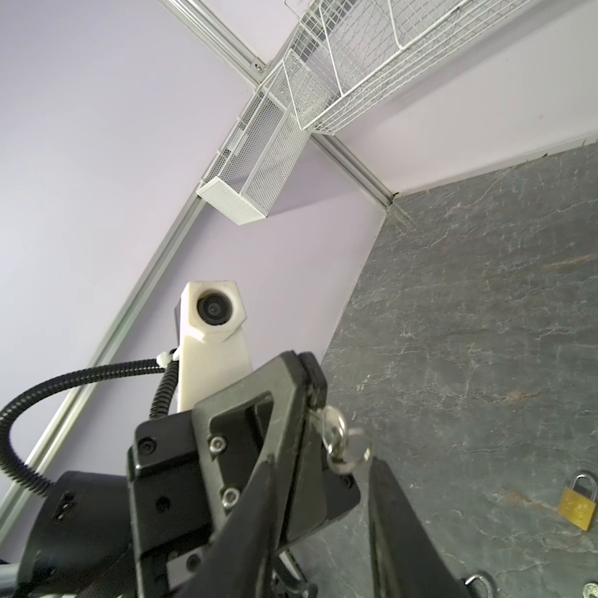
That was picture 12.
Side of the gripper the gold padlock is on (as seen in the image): right
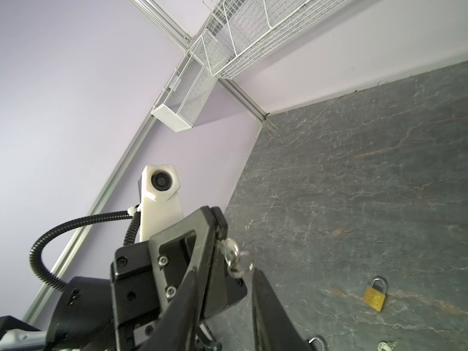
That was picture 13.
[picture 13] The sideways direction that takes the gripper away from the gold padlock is left.
